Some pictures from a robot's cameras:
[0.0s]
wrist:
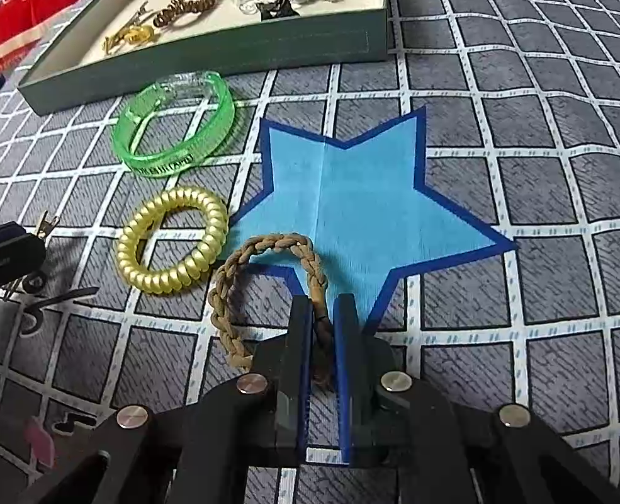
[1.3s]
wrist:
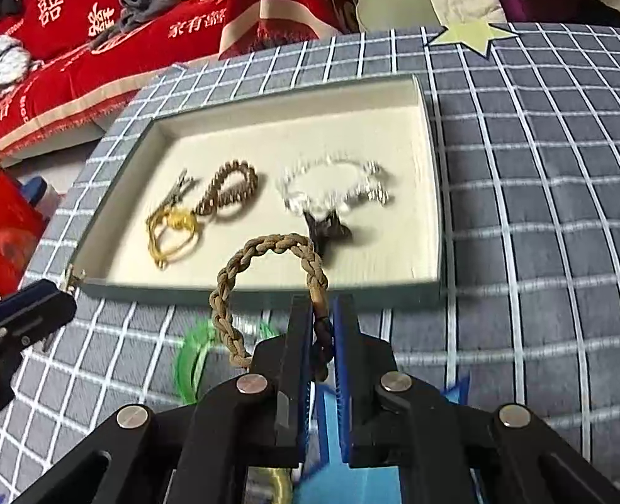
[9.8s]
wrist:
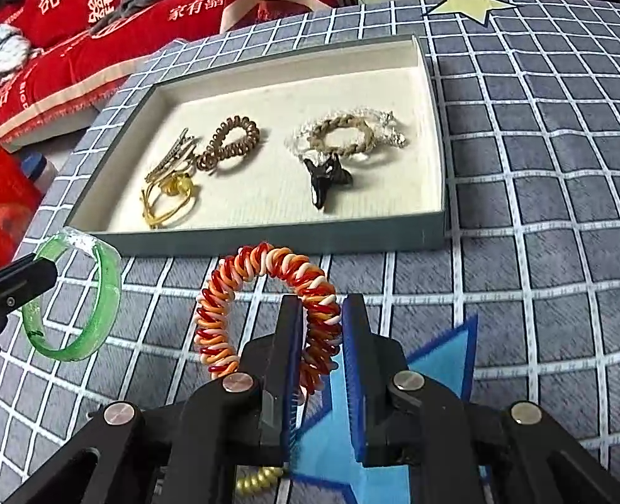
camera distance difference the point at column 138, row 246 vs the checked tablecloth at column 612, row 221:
3.0 inches
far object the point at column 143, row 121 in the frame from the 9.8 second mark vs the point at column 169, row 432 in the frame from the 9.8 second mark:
the point at column 143, row 121 in the frame from the 9.8 second mark
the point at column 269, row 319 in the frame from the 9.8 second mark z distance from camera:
8.8 inches
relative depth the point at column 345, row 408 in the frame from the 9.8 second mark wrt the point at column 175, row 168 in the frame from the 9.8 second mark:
-4.8 inches
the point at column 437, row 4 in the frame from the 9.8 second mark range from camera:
15.4 inches
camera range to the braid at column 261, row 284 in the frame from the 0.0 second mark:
6.0 inches
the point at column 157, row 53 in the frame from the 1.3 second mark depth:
40.5 inches
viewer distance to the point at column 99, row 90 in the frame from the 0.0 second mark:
9.2 inches
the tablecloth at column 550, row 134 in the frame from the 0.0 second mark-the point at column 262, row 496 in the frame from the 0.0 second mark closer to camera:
the point at column 262, row 496 in the frame from the 0.0 second mark
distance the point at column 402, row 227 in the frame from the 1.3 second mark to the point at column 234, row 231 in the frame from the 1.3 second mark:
5.0 inches
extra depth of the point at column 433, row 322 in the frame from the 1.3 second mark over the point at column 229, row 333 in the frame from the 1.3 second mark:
3.2 inches
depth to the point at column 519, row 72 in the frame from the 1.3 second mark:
12.9 inches
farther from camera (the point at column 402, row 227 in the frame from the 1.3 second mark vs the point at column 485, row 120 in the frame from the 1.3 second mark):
the point at column 485, row 120 in the frame from the 1.3 second mark
